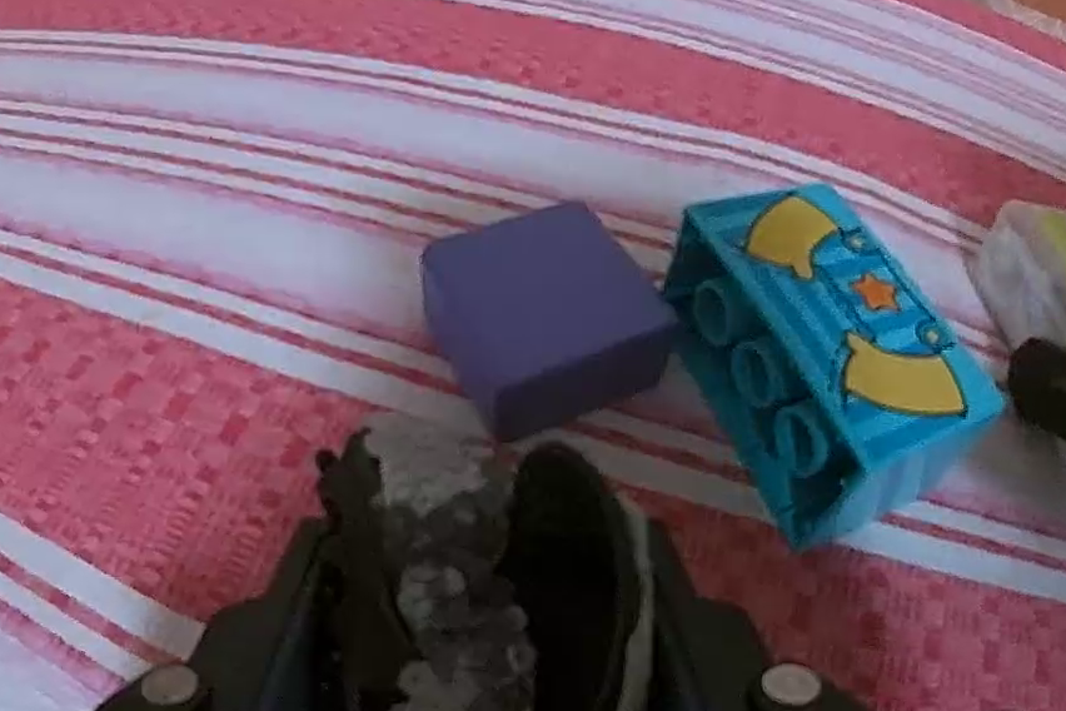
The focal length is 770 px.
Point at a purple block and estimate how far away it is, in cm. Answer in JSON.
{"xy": [547, 333], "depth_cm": 13.7}
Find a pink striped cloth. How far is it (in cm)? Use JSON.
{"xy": [3, 271], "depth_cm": 17.1}
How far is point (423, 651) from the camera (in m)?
0.090
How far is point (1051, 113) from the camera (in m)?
0.249
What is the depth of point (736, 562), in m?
0.129
